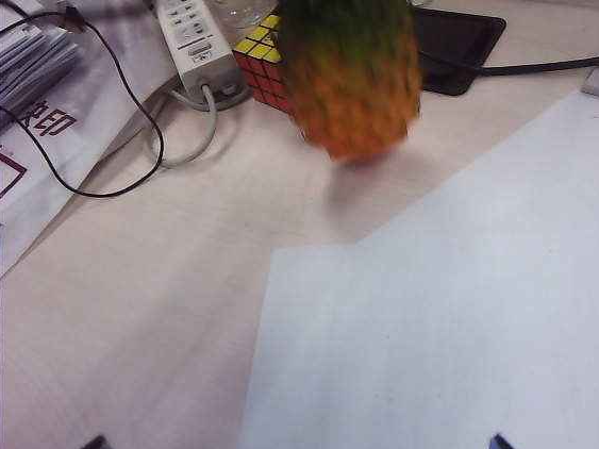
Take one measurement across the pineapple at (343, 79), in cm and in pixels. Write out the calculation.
Physical span ≈ 9.2 cm
Edges: (283, 79), (420, 79)
Span in the image = 420 − 283 = 137 px
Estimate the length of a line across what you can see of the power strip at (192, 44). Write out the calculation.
Physical span ≈ 5.4 cm
Edges: (171, 54), (221, 33)
Span in the image = √((221 − 171)² + (54 − 33)²) = 54 px
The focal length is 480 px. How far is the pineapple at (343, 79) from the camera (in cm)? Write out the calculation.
Distance = focal length × physical span / span in the image = 480 × 9.2 / 137 = 32.2 cm
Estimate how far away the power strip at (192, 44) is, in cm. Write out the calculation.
Distance = focal length × physical span / span in the image = 480 × 5.4 / 54 = 48.0 cm
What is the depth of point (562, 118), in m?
0.39
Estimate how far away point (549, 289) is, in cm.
31.7
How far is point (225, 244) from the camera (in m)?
0.40
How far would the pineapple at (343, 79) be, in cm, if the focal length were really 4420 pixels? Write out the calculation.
Distance = focal length × physical span / span in the image = 4420 × 9.2 / 137 = 296.8 cm
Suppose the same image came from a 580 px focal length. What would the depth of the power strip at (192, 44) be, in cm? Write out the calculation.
Distance = focal length × physical span / span in the image = 580 × 5.4 / 54 = 58.0 cm
